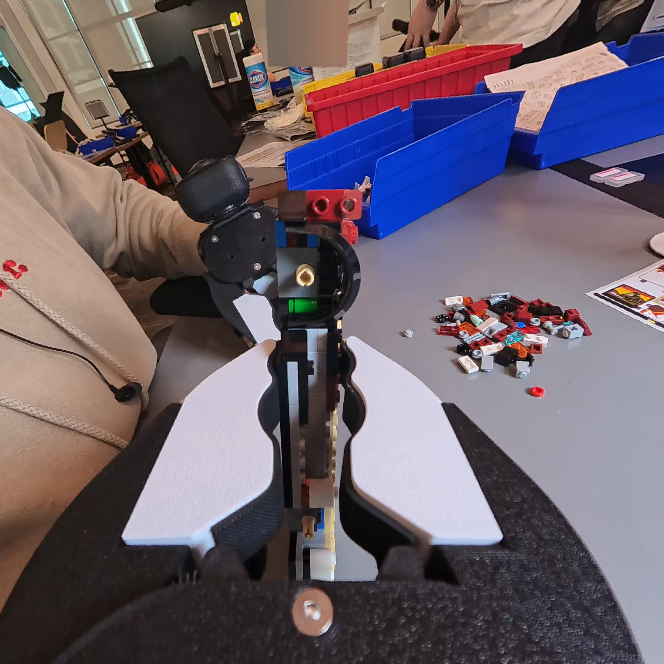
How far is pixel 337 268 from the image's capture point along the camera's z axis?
0.11 metres

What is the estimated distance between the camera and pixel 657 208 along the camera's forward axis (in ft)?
1.39

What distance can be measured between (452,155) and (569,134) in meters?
0.19

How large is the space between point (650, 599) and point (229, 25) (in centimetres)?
682.5

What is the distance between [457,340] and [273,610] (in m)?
0.29

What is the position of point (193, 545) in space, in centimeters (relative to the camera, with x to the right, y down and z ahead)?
(-2.5, 3.8, 5.7)

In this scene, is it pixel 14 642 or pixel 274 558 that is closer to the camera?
pixel 14 642

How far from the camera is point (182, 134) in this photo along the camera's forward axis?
111.9cm

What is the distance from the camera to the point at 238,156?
3.493 feet

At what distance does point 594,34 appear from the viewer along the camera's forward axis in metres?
3.03

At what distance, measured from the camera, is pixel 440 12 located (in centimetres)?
385.7

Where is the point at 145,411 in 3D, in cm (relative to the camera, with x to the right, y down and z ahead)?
(-17.7, 7.6, 31.4)

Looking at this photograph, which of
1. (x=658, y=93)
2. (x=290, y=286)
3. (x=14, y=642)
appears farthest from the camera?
(x=658, y=93)

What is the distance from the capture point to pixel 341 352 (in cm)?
12.2

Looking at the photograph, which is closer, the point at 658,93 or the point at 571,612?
the point at 571,612

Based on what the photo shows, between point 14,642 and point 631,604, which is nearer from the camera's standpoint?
point 14,642

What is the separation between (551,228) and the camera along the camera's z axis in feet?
1.43

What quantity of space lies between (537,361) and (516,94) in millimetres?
459

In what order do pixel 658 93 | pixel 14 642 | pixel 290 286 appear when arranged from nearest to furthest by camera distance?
pixel 14 642 < pixel 290 286 < pixel 658 93

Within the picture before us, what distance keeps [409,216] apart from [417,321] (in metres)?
0.23

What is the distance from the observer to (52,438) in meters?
0.21

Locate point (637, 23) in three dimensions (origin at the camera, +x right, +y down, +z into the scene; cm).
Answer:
(216.5, -218.0, 288.0)

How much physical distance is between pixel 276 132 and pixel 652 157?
989 millimetres
